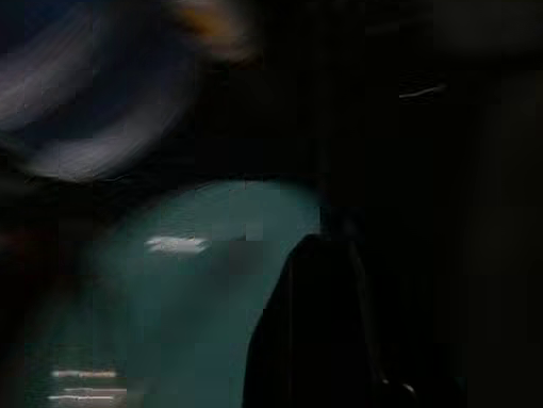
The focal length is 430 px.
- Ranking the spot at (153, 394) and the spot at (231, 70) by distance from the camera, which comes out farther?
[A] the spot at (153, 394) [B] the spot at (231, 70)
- B
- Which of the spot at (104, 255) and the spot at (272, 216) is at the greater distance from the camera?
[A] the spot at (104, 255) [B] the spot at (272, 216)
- A
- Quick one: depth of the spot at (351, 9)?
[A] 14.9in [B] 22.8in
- A
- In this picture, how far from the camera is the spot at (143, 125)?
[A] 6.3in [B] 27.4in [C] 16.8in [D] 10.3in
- C
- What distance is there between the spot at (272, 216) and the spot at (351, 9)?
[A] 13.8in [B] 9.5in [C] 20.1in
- B
